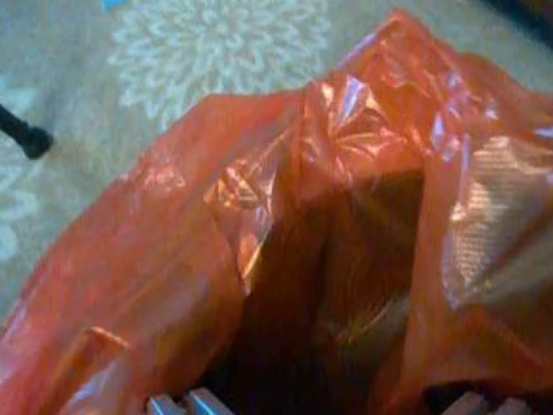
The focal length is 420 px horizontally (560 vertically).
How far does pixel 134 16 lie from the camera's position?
686 millimetres

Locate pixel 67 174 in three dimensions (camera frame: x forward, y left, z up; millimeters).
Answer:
(550, 262, 30)

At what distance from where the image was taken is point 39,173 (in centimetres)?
55.2

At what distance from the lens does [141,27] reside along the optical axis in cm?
67.5

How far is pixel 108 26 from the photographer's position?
67.8cm

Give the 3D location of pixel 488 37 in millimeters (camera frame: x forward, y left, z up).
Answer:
(619, -314, 189)

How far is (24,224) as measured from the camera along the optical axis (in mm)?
517

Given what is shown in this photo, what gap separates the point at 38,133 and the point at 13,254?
0.411 ft

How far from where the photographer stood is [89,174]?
54.9cm

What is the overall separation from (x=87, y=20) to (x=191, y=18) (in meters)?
0.162

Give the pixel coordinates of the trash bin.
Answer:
(337, 298)

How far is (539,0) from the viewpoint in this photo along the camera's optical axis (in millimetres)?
523

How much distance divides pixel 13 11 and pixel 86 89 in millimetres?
201

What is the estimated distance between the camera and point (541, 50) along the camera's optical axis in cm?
59.0

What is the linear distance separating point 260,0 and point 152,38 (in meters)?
0.173
